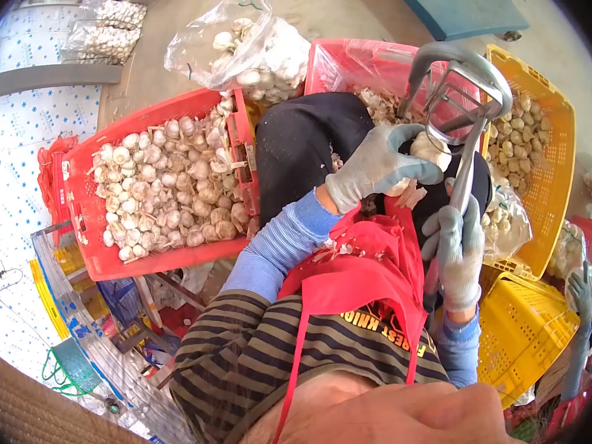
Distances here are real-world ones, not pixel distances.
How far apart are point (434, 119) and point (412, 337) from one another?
538mm

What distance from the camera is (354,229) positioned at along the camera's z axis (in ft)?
1.48

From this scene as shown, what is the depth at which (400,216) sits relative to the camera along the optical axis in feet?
1.52

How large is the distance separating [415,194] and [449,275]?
0.385ft

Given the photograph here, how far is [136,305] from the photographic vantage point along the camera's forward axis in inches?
34.17

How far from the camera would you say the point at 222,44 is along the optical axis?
0.42 metres

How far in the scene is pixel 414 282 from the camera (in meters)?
0.40

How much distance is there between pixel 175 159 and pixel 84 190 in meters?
0.36

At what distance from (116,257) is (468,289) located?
908 mm

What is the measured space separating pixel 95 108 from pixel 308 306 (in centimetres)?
240.7

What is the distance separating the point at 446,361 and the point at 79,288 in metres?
2.05

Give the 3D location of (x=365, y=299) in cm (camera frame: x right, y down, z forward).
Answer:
(7.5, 8.2, 22.7)

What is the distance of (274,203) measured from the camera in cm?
42.7

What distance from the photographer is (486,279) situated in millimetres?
512

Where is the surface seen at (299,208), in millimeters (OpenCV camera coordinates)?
(4, -18, 320)

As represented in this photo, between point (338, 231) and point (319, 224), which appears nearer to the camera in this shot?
point (319, 224)

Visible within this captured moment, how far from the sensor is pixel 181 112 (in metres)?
0.54

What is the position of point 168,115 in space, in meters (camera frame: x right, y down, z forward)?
(-0.365, -0.312, 0.534)

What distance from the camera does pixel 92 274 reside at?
0.50m
